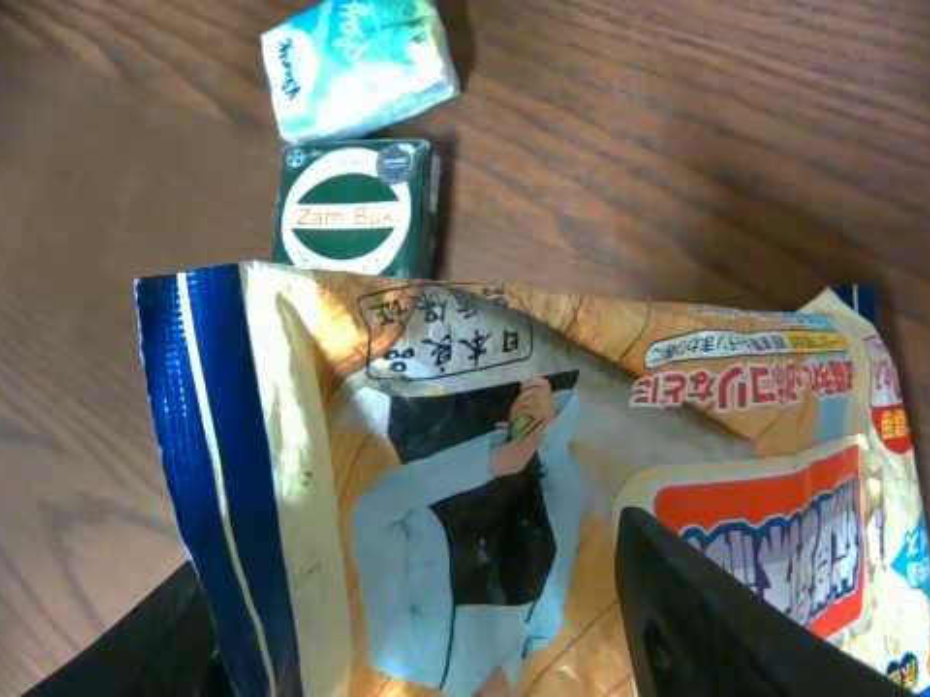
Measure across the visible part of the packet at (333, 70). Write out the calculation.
True size ≈ 7.4 cm
Edges: (272, 87), (446, 40)
Size in the image = sqrt((446 - 272)^2 + (87 - 40)^2) = 180 px
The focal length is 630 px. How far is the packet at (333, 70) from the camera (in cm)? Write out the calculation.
Depth = focal length * true size / size in the image = 630 * 7.4 / 180 = 25.9 cm
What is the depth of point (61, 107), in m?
0.335
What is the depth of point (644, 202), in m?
0.236
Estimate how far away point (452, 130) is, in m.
0.263
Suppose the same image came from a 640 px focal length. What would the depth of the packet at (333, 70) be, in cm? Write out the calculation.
Depth = focal length * true size / size in the image = 640 * 7.4 / 180 = 26.3 cm
